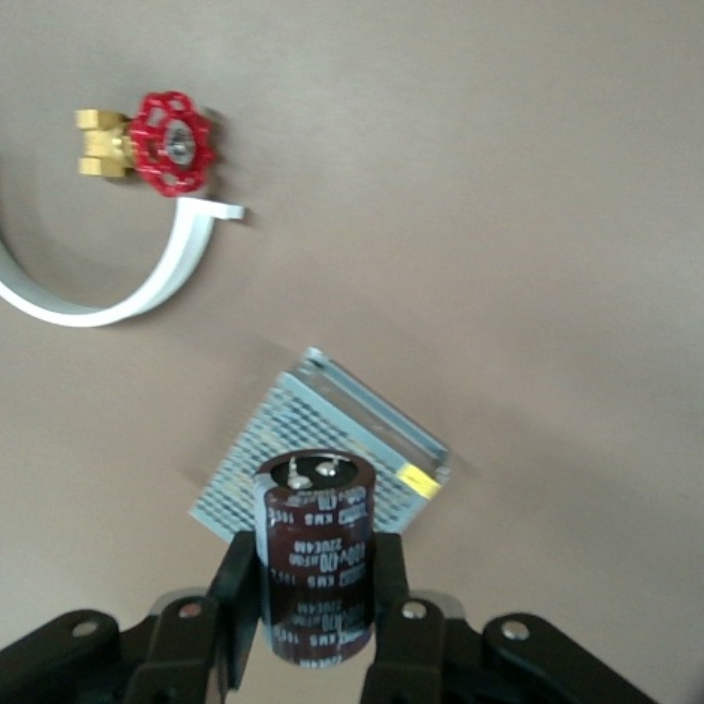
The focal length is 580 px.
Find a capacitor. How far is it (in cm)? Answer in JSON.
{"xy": [313, 517], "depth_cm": 12.8}
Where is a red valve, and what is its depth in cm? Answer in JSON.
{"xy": [173, 141], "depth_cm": 28.7}
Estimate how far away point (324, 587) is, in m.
0.133
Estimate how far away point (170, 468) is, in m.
0.376
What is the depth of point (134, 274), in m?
0.348
